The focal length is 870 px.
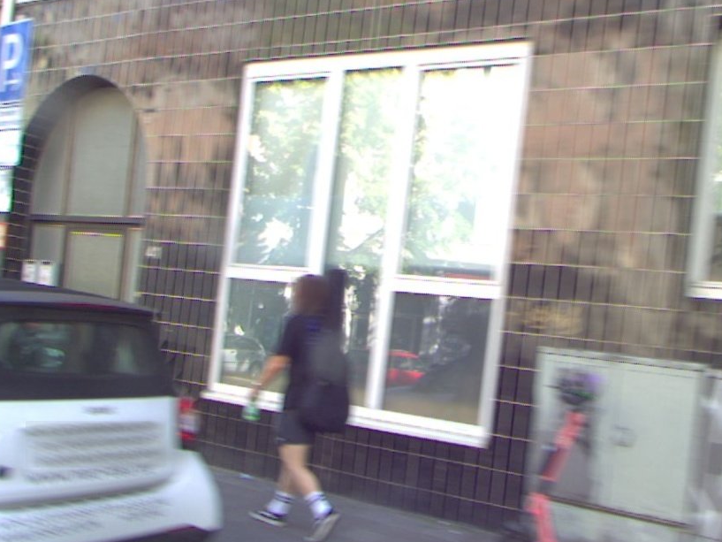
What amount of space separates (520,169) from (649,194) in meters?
1.02

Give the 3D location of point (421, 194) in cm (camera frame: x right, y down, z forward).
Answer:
(52, -60, 728)

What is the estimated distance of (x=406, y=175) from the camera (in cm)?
733

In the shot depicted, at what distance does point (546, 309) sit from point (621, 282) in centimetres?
60

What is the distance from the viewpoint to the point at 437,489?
21.7 feet

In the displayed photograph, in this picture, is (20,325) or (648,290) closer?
(20,325)

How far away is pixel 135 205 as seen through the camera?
9.53m

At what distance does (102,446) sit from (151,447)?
0.31 m

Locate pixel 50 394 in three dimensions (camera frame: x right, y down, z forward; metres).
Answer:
(-1.36, 0.53, 3.93)

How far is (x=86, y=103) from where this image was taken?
1027 centimetres

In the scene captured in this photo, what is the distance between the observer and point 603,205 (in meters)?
6.16

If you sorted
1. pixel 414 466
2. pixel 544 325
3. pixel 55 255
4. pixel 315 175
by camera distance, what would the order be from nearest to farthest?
pixel 544 325 < pixel 414 466 < pixel 315 175 < pixel 55 255

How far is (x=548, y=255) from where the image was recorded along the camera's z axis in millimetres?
6354

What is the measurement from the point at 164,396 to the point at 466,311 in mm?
3039

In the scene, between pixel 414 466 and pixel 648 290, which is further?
pixel 414 466

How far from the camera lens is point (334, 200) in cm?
779

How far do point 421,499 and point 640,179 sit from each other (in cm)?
285

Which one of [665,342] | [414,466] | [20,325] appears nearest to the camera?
[20,325]

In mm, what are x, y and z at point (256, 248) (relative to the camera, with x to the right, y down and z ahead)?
(-960, -193, 8357)

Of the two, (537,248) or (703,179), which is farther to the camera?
(537,248)

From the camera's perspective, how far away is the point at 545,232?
21.0 ft

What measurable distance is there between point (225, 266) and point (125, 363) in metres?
4.11

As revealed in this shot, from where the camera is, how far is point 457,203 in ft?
23.3
